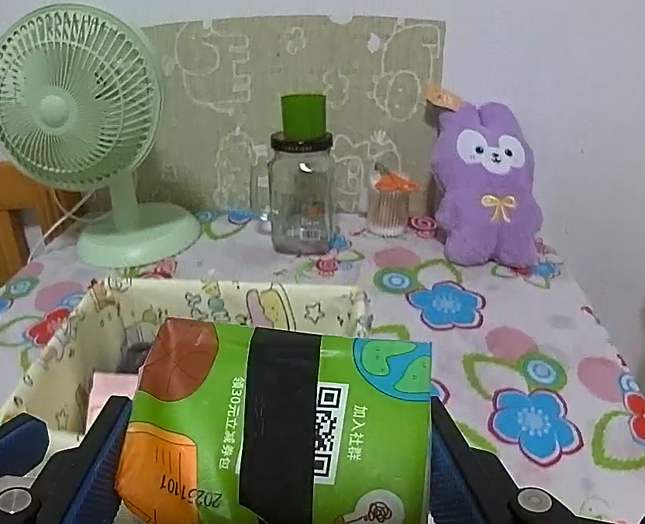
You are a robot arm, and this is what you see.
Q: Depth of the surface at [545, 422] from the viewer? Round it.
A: Approximately 0.34 meters.
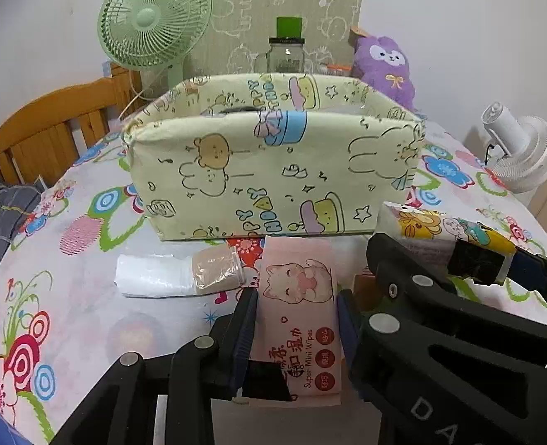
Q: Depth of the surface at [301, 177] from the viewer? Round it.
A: Approximately 0.16 meters.
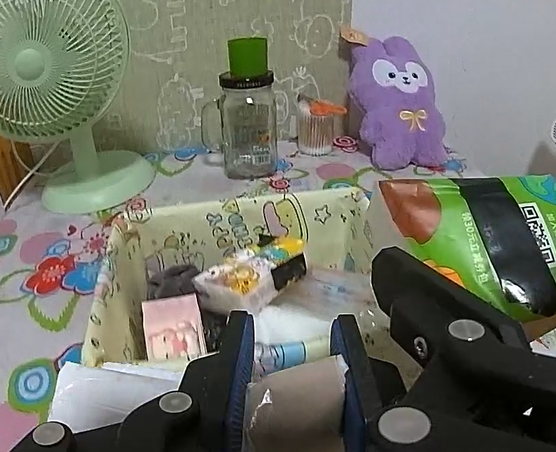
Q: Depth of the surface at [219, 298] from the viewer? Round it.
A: Approximately 0.27 meters.
